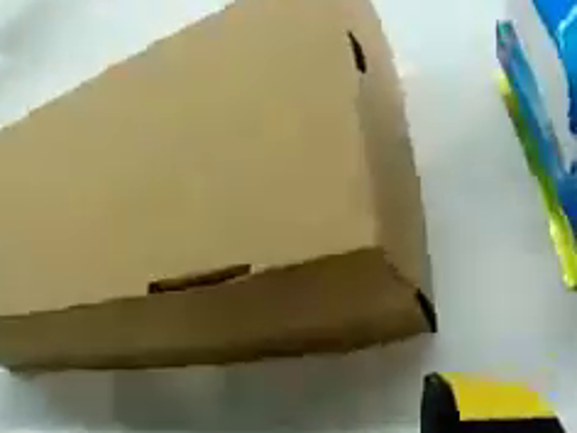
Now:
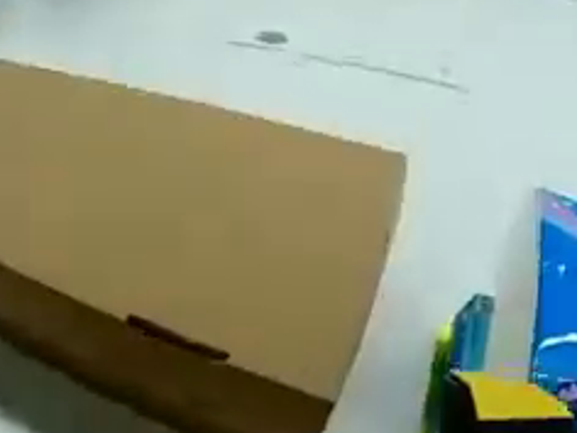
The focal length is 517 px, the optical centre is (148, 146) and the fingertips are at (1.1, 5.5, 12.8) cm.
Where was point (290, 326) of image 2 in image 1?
[304, 191]
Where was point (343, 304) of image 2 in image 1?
[337, 136]
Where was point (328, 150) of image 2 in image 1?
[266, 2]
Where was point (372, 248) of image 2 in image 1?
[342, 59]
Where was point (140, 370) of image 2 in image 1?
[215, 326]
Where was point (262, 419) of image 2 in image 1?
[355, 297]
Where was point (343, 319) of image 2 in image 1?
[343, 151]
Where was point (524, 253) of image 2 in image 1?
out of view
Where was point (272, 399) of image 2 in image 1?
[339, 274]
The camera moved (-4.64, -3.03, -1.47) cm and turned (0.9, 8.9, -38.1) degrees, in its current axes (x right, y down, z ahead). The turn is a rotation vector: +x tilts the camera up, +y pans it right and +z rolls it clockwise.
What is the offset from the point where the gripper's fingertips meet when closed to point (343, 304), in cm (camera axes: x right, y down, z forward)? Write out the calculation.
Same point in image 1: (337, 136)
Lens distortion: too large to triangulate
Estimated depth ≈ 18.0 cm
Right of the camera ≈ 7.4 cm
Down from the camera ≈ 6.0 cm
Offset = (right, down, depth) − fingertips = (7.4, 6.0, 18.0) − (1.1, 5.5, 12.8) = (6.3, 0.5, 5.2) cm
If I closed now, would that point be between the fingertips? no
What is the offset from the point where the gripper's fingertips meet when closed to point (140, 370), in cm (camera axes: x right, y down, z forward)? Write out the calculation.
Same point in image 1: (215, 326)
Lens distortion: significant, but it mostly cancels in the depth
Corrected for the turn = (215, 326) rotated by (-0.9, -8.9, 38.1) degrees = (11, 313)
Parallax in x = 11 − 140 = -129 px
Pixels from centre = 11 − 148 = -137 px
Depth = (focal length × move right − pixels from centre × move ahead) ÷ parallax = (517 × (-4.64) − (-137) × (-1.47)) ÷ (-129) = (-2398.88 − 201.39) ÷ (-129) = -2600.27 ÷ (-129) = 20.2 cm
Right of the camera ≈ -0.4 cm
Down from the camera ≈ 9.4 cm
Offset = (right, down, depth) − fingertips = (-0.4, 9.4, 20.2) − (1.1, 5.5, 12.8) = (-1.5, 3.9, 7.4) cm
If I closed now, would that point be between the fingertips? no
